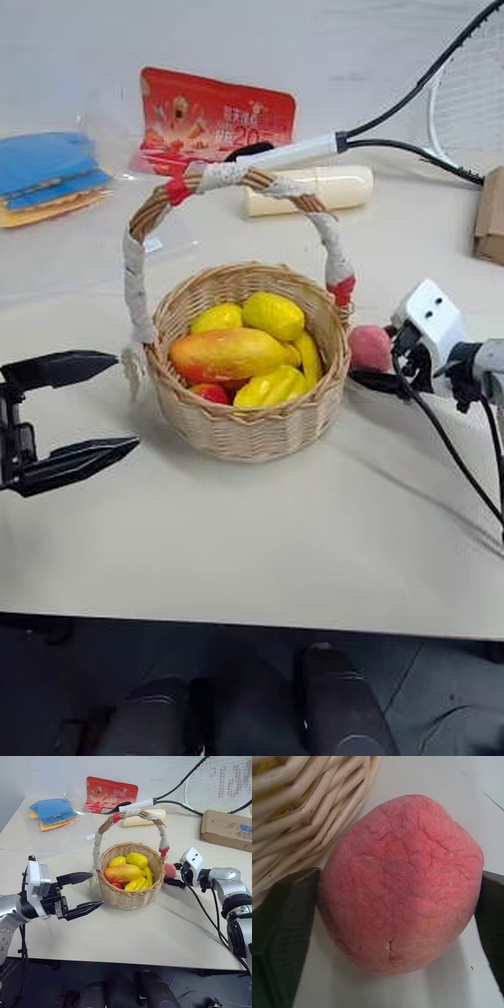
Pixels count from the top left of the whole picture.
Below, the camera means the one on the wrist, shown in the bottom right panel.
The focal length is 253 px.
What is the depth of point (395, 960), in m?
0.075
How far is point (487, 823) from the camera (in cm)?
14.4
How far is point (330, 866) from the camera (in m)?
0.084
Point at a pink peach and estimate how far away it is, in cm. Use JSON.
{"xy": [402, 882], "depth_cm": 7.4}
